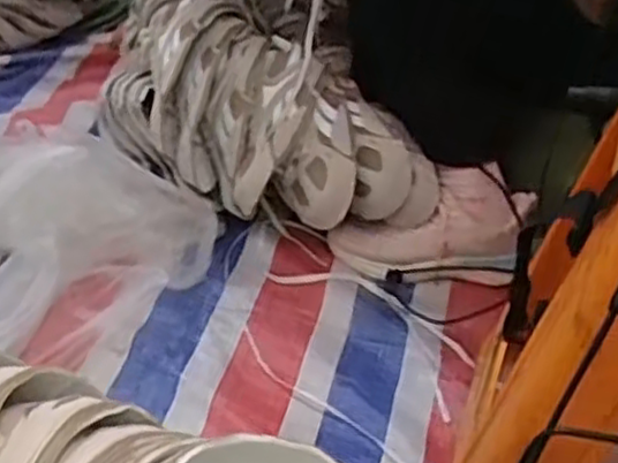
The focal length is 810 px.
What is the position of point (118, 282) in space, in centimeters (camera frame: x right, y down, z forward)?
(-22.2, 6.0, 93.2)

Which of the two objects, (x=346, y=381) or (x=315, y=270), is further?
(x=315, y=270)

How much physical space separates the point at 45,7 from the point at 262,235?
519 mm

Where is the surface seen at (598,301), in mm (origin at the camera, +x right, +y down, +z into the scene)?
(184, 45, 533)

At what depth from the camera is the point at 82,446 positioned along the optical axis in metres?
0.520

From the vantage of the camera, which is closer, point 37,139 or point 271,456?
point 271,456

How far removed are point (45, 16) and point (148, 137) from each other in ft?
1.240

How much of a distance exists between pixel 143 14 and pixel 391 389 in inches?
22.78

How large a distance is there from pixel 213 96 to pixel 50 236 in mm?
259

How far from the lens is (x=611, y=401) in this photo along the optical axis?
56.7 cm

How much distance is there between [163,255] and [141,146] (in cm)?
14.9

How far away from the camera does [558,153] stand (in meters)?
0.947

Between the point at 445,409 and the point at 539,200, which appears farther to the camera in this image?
the point at 539,200

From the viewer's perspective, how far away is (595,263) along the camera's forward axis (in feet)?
1.779

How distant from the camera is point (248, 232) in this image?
3.497 ft

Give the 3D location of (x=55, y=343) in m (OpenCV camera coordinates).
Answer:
(-0.286, 0.127, 0.896)

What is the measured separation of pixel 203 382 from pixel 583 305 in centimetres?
47.4

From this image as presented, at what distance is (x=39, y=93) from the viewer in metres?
1.274

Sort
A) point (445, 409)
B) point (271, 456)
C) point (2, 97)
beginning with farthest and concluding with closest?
point (2, 97) → point (445, 409) → point (271, 456)

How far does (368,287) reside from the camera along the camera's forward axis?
1043 millimetres

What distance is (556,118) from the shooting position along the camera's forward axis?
54.52 inches

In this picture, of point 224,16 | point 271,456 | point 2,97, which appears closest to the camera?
point 271,456

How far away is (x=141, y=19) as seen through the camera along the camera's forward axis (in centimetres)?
108.4
